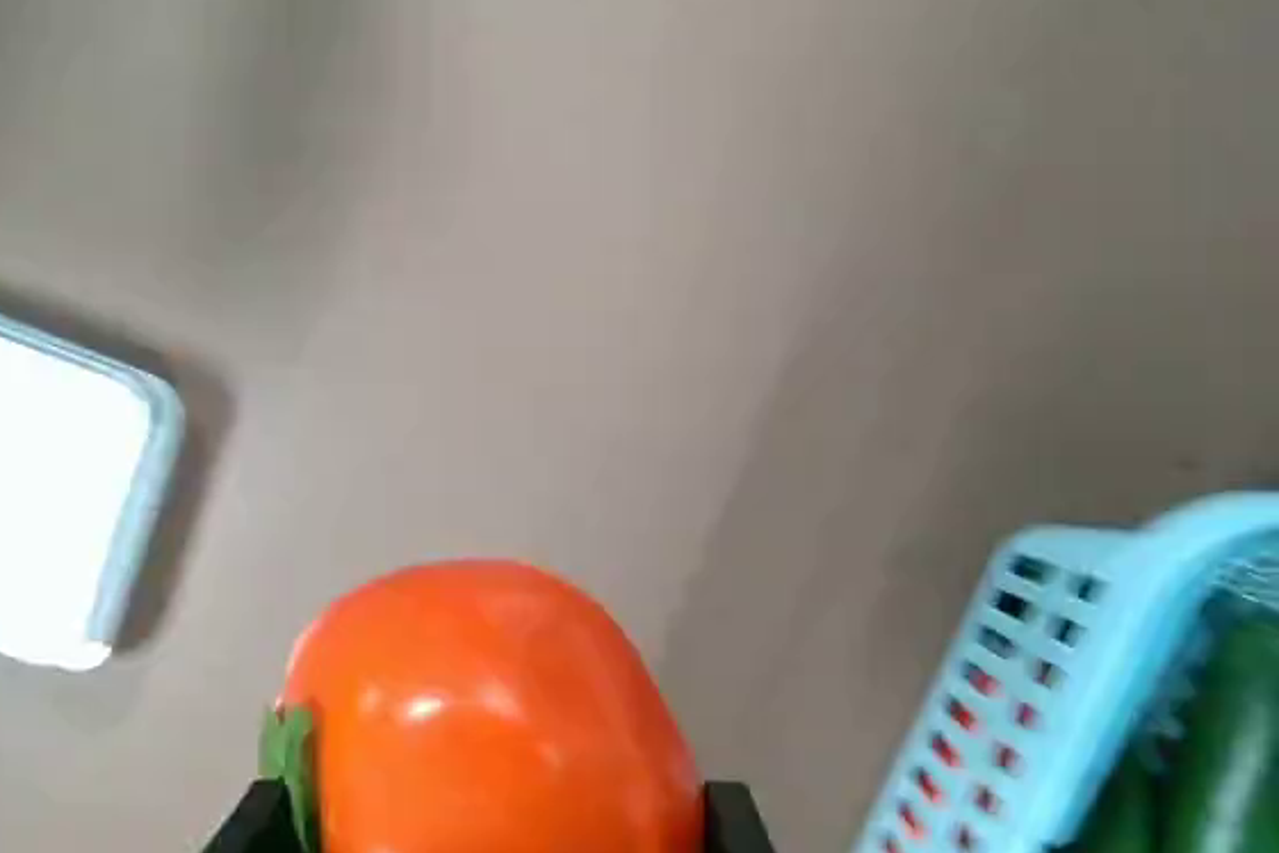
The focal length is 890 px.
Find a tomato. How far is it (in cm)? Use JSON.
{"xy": [511, 787], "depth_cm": 12.0}
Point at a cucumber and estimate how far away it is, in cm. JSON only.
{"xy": [1220, 833], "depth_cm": 36.4}
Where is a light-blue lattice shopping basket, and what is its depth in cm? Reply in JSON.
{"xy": [1079, 639], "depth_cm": 27.5}
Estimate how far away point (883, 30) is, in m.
0.383
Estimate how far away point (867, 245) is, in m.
0.391
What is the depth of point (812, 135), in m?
0.389
